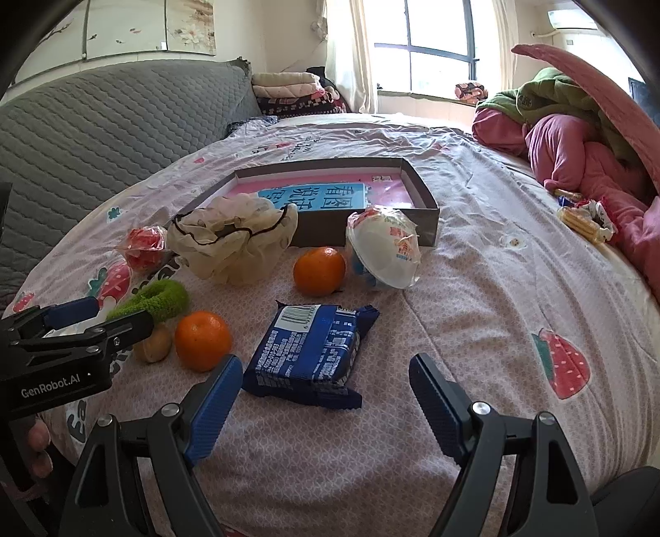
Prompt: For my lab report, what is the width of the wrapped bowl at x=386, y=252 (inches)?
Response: 2.0 in

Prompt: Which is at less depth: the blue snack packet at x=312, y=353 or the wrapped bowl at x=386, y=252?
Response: The blue snack packet

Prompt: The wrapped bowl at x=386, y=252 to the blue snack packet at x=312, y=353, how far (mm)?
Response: 73 mm

